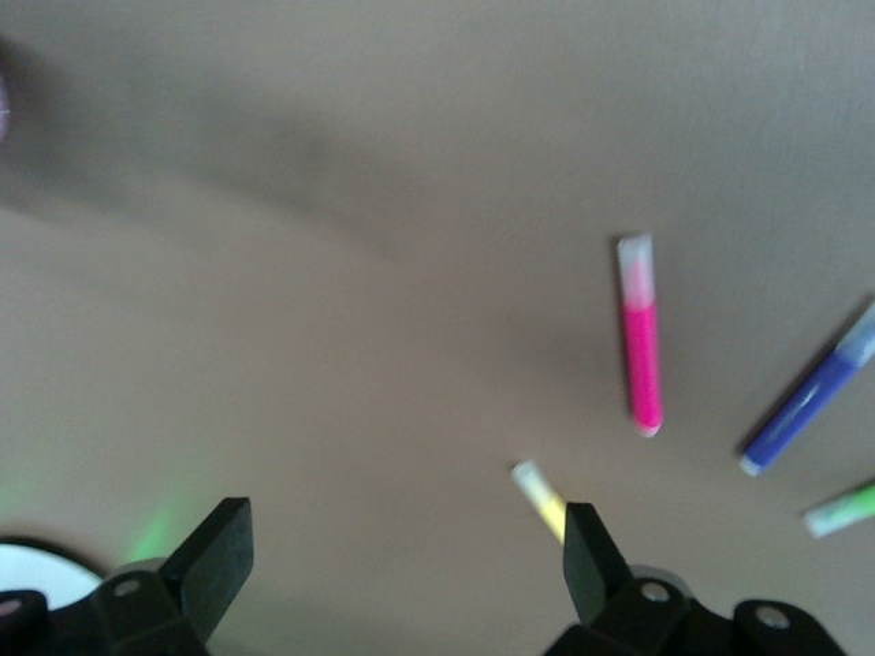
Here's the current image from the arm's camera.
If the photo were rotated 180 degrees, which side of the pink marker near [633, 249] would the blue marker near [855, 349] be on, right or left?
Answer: left
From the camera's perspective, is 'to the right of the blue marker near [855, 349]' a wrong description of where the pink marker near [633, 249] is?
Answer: yes
